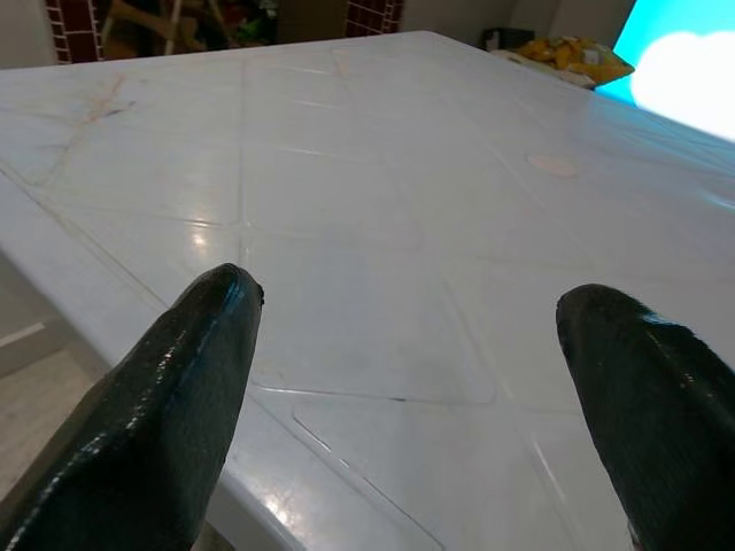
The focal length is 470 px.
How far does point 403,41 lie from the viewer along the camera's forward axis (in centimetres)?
73.2

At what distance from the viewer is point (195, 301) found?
0.260 feet

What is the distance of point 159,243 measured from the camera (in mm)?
228

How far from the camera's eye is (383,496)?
0.495 ft

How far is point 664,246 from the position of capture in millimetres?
335

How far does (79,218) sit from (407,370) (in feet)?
0.58

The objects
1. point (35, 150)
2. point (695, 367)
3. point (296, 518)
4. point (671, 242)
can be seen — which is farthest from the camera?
point (671, 242)

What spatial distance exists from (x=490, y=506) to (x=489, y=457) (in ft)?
0.06

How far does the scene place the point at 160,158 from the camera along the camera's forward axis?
11.52 inches

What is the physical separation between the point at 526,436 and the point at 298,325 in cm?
10.3

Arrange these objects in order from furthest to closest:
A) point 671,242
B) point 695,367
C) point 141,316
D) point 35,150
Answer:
point 671,242 → point 35,150 → point 141,316 → point 695,367

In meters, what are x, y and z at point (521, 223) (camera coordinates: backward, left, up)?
(-0.316, -0.106, 0.035)

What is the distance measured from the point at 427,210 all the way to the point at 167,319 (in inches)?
9.70

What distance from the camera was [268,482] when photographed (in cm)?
14.8

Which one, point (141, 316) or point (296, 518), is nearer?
point (296, 518)

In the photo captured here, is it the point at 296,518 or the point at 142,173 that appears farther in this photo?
the point at 142,173

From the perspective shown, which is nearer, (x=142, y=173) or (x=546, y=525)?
(x=546, y=525)

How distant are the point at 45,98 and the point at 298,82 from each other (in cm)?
21.5

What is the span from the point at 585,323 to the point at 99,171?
0.900 ft

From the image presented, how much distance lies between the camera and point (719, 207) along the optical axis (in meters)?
0.42

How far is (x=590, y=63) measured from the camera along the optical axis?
1.37m

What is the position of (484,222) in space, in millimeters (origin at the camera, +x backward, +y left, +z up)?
(-307, -77, 34)

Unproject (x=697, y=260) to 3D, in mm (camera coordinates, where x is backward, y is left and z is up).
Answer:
(-329, -236, 10)
